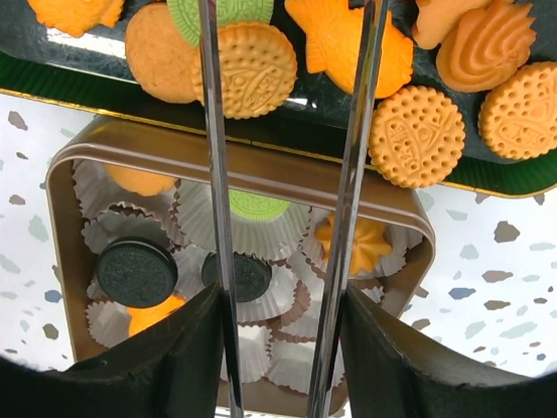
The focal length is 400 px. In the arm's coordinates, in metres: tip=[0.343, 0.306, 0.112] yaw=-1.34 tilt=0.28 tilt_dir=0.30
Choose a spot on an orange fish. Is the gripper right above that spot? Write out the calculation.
Orange fish: pixel (330, 25)
Where the gripper would land: (287, 178)
Error right in the picture ≈ 0.019 m
Error up in the picture ≈ 0.082 m
Picture right, in the arm's axes = (cos(yaw), sin(yaw)) = (cos(-1.34), sin(-1.34)) = (0.229, -0.973)
Picture up, in the arm's axes = (-sin(yaw), cos(yaw)) = (0.973, 0.229)
Move = error right × picture right + error up × picture up = 0.019 × (0.229, -0.973) + 0.082 × (0.973, 0.229) = (0.084, 0.000) m
Target = tip + move = (0.343, 0.306) + (0.084, 0.000) = (0.427, 0.306) m
Length of the move = √(0.084² + 0.000²) = 0.084 m
Lined up (within 0.02 m)? 0.084 ≥ 0.02, so no
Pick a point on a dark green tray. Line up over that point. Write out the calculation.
Dark green tray: pixel (308, 131)
Where the gripper would land: (287, 178)
Error right in the picture ≈ 0.011 m
Error up in the picture ≈ 0.031 m
Picture right, in the arm's axes = (cos(yaw), sin(yaw)) = (cos(-1.34), sin(-1.34)) = (0.229, -0.973)
Picture up, in the arm's axes = (-sin(yaw), cos(yaw)) = (0.973, 0.229)
Move = error right × picture right + error up × picture up = 0.011 × (0.229, -0.973) + 0.031 × (0.973, 0.229) = (0.033, -0.004) m
Target = tip + move = (0.343, 0.306) + (0.033, -0.004) = (0.376, 0.302) m
Length of the move = √(0.033² + (-0.004)²) = 0.033 m
Lined up already (within 0.02 m)? 0.033 ≥ 0.02, so no
